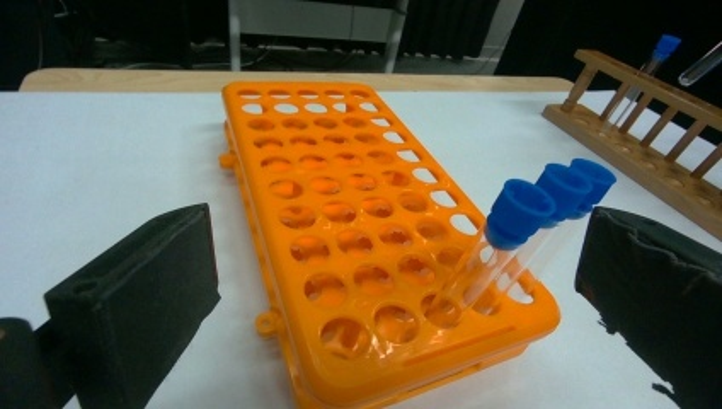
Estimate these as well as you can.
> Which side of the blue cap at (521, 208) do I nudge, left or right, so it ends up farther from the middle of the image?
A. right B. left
B.
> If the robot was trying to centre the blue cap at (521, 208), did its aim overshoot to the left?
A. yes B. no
A.
